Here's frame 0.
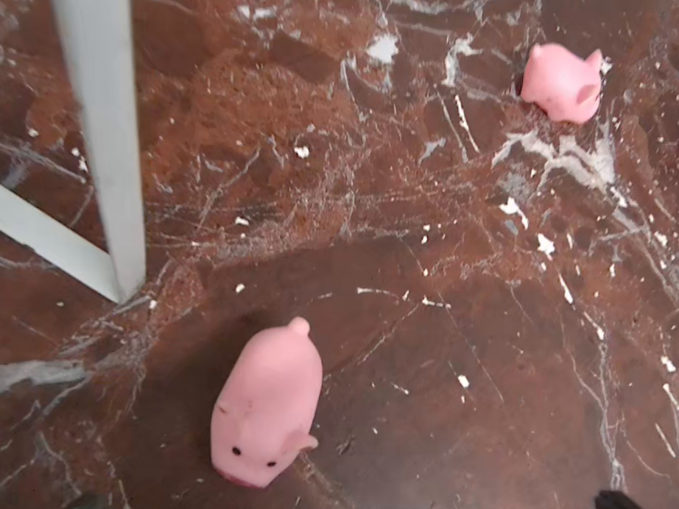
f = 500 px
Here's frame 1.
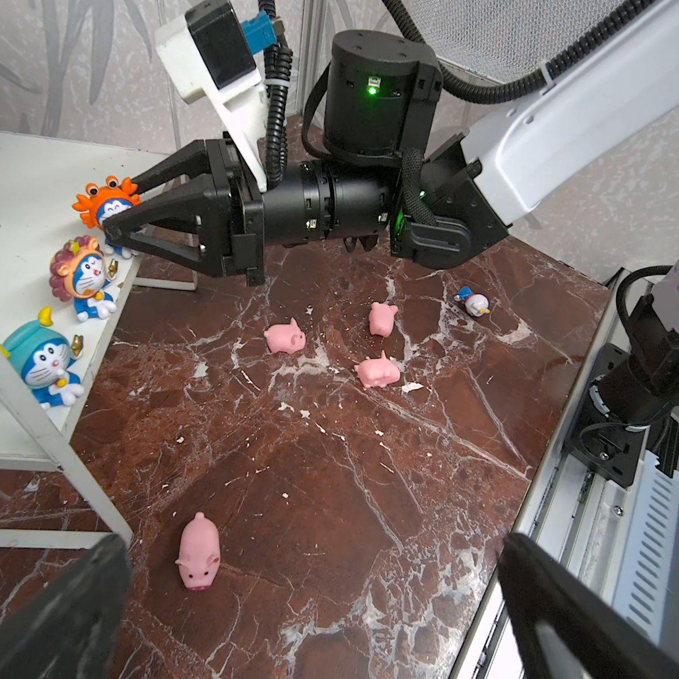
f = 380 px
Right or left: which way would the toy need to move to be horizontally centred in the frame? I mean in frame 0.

left

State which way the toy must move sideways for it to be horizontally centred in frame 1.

right

